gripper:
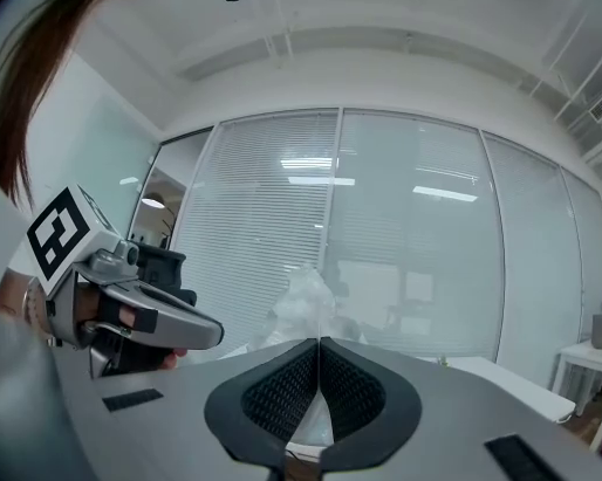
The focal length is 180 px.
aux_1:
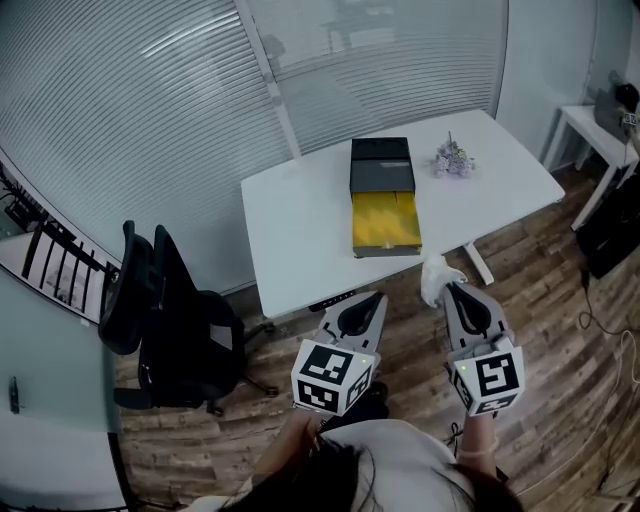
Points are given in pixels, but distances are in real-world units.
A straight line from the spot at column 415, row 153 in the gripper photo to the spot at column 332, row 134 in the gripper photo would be 555 millimeters long.
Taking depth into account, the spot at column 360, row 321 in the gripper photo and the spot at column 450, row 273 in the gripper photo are 526 millimeters apart.
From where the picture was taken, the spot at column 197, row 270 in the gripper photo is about 1077 millimeters away.
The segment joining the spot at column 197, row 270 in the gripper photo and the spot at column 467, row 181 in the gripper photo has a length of 1775 millimeters.
